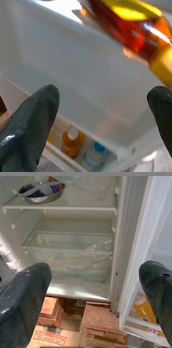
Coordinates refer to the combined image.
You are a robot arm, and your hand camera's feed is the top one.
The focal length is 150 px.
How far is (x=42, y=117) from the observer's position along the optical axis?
0.246 feet

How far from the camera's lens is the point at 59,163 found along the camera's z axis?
1.647 feet

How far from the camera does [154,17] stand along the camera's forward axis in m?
0.106

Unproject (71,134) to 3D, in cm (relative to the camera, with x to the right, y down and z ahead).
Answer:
(-4.1, 13.9, 41.7)

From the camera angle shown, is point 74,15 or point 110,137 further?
point 110,137

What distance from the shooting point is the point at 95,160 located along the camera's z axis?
1.373 feet

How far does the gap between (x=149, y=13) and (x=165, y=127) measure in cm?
8.3

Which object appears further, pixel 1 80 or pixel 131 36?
pixel 1 80

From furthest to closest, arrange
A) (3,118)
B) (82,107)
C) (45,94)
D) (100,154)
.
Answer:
(3,118), (100,154), (82,107), (45,94)

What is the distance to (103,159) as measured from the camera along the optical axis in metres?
0.405

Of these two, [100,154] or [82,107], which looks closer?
[82,107]

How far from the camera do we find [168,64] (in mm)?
104

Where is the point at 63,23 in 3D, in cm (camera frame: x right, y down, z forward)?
(-2.5, -7.1, 16.2)

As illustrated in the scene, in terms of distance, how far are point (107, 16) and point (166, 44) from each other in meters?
0.058

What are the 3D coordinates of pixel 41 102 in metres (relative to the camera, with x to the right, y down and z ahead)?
(-0.023, 0.008, 0.075)

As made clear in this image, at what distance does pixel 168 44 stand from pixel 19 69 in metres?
0.337

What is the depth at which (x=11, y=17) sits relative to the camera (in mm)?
281

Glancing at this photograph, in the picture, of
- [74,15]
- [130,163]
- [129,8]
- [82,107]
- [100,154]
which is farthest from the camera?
[100,154]

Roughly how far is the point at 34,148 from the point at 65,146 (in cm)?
40.7

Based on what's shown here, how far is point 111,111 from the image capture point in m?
0.305

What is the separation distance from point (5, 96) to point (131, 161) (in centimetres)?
35.2

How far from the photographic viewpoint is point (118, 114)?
299mm

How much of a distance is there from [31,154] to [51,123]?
0.027m
